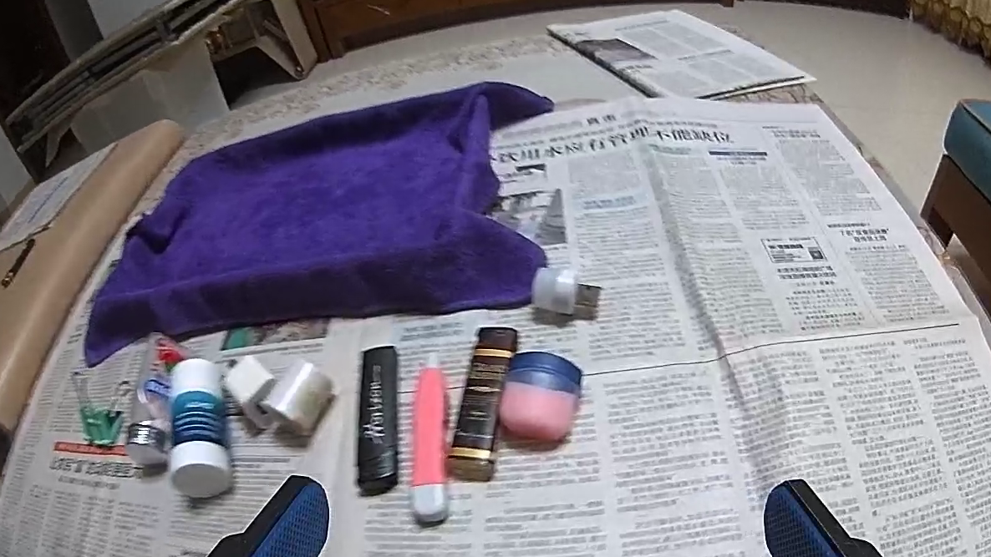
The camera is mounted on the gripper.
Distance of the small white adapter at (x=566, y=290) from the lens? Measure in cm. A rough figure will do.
27 cm.
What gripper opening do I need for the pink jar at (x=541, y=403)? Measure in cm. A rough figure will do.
3 cm.
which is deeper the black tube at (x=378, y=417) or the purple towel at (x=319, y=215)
The purple towel.
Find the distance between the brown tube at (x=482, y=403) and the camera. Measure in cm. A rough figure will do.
24 cm.
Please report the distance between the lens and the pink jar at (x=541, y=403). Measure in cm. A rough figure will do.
23 cm.
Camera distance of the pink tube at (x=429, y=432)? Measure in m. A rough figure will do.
0.23 m.
